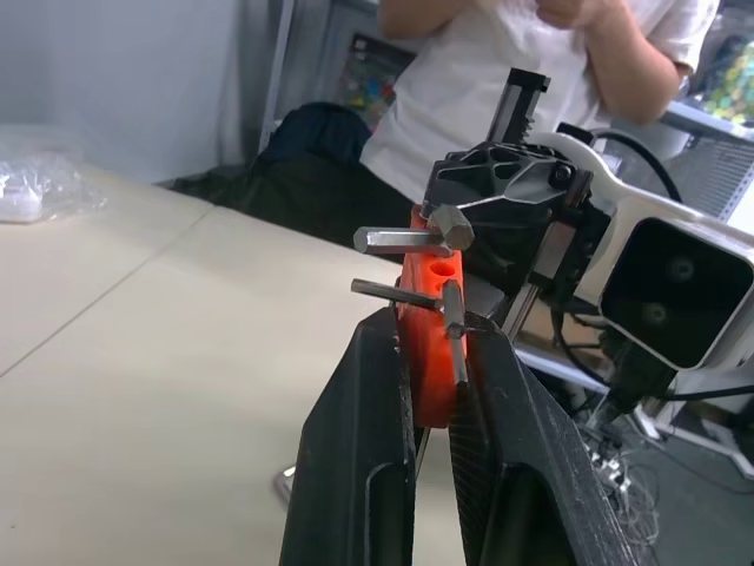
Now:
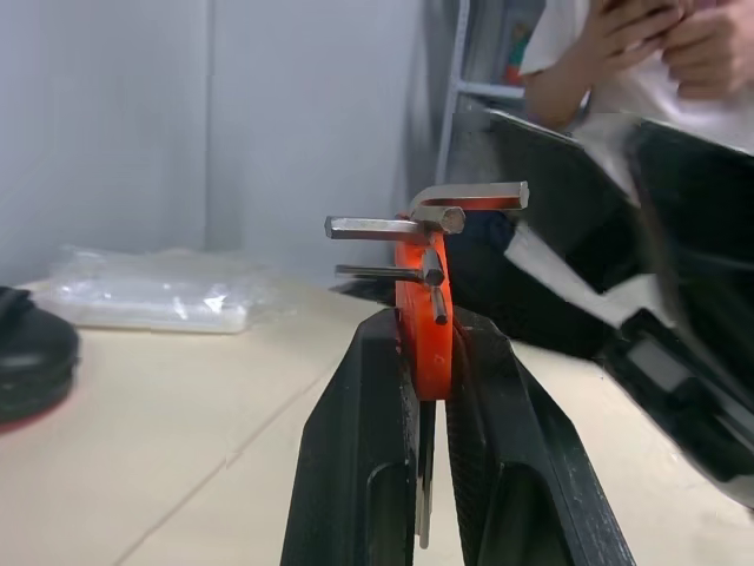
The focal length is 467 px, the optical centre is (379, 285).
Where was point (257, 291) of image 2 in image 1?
[54, 176]
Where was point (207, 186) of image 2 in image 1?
out of view
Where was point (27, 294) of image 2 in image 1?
out of view
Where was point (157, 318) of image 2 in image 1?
out of view
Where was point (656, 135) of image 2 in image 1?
moved
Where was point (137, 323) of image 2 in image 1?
out of view
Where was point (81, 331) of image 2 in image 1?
out of view
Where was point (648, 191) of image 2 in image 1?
moved
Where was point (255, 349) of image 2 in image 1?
[55, 242]
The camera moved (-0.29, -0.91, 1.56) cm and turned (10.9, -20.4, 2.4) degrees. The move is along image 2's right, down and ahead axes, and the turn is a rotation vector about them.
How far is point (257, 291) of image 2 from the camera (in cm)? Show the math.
Match in image 1: (54, 176)
Lens distortion: small
With the camera's turn undone = (54, 176) rotated by (-10.9, 20.4, -2.4) degrees = (261, 285)
Shift in y = 285 - 291 = -6 px, too small to triangulate
Depth by eye: about 54.9 cm
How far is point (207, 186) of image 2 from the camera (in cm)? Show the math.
Match in image 1: out of view, so can't triangulate
Depth by eye: about 93.2 cm
